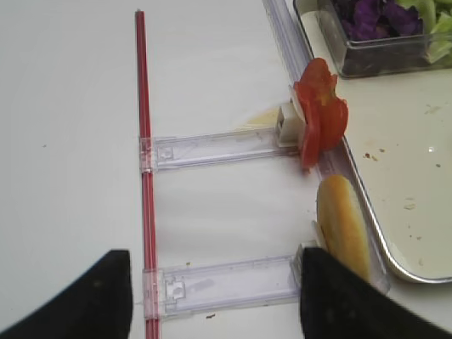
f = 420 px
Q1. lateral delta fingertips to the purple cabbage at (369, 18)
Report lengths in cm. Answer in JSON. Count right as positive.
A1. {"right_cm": 17.1}

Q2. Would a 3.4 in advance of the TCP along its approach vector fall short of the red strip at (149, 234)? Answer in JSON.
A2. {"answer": true}

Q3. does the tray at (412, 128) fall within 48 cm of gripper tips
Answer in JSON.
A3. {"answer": true}

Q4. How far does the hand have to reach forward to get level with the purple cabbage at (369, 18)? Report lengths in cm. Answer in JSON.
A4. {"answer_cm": 38.5}

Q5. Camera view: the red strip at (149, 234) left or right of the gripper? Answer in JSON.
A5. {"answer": "left"}

